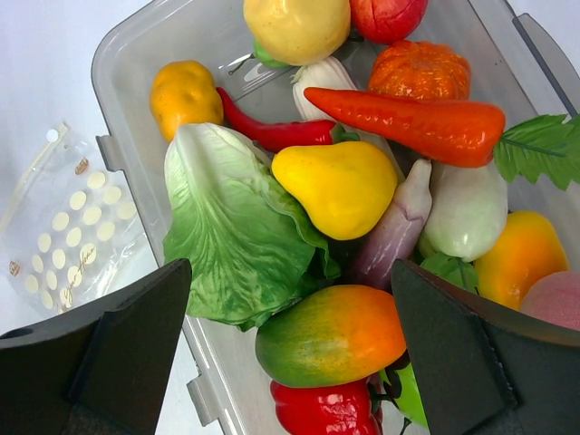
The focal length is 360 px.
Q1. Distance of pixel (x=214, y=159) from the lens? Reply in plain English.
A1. Relative to the camera, pixel (x=214, y=159) sits at a depth of 267 millimeters.

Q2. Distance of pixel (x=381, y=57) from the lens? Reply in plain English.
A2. Relative to the camera, pixel (x=381, y=57) sits at a depth of 278 millimeters.

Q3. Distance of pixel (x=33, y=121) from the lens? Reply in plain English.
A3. Relative to the camera, pixel (x=33, y=121) sits at a depth of 434 millimeters.

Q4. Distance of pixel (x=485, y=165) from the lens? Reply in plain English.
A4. Relative to the camera, pixel (x=485, y=165) sits at a depth of 231 millimeters.

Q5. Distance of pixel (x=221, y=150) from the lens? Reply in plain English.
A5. Relative to the camera, pixel (x=221, y=150) sits at a depth of 272 millimeters.

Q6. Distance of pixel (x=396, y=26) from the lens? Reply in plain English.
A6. Relative to the camera, pixel (x=396, y=26) sits at a depth of 270 millimeters.

